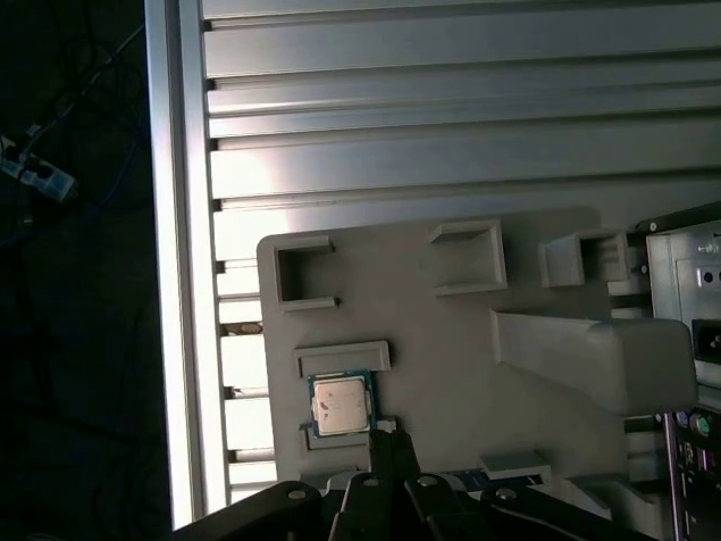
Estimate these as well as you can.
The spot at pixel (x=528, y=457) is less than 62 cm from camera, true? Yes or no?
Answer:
yes
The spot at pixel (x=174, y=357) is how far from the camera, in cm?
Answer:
About 28.2 cm.
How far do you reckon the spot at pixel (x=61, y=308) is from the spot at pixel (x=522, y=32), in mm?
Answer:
They're about 1183 mm apart.
